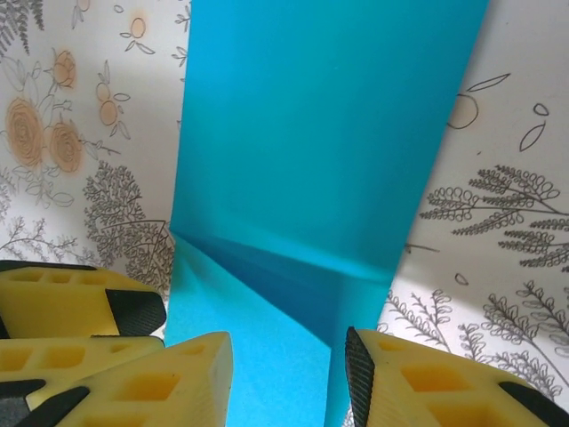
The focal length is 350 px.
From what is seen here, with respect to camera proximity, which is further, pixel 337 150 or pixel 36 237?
pixel 36 237

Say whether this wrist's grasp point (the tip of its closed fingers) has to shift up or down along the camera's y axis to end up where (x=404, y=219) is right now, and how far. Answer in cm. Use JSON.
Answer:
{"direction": "up", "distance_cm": 3.4}

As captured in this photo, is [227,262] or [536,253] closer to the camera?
[536,253]

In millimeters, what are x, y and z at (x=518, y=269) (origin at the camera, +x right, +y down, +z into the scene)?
(65, 16, 96)

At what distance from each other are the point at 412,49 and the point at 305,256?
2.94 inches

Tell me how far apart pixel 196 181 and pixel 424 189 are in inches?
3.54

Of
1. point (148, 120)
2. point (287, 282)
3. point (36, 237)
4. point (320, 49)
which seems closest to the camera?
point (320, 49)

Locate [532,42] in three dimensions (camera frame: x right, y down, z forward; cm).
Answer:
(6.1, -4.3, 8.5)

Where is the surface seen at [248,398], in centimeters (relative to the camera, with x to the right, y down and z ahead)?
(-1.7, 8.2, 15.3)

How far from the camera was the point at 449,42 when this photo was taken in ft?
0.307

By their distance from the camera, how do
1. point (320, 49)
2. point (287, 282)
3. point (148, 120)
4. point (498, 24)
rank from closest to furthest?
1. point (498, 24)
2. point (320, 49)
3. point (287, 282)
4. point (148, 120)

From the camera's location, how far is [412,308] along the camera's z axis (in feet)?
0.369

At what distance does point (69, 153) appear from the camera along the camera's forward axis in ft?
0.609

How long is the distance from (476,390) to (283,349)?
0.089 m

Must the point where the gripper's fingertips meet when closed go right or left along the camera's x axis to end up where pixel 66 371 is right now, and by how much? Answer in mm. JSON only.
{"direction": "left", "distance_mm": 59}

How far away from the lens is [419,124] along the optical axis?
101mm

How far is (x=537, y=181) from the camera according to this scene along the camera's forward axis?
0.296 feet

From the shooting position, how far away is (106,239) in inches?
7.25

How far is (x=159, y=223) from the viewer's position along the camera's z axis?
162mm

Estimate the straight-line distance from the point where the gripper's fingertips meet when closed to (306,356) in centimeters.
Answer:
4.6

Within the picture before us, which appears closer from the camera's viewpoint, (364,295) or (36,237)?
(364,295)

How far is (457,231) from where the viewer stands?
4.00 inches

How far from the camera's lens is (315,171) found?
11.9 cm

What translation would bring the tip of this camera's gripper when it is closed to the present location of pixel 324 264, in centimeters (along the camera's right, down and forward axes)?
(1.2, -1.7, 3.0)

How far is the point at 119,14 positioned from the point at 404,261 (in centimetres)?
15.5

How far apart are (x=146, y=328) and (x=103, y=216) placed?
6.9 cm
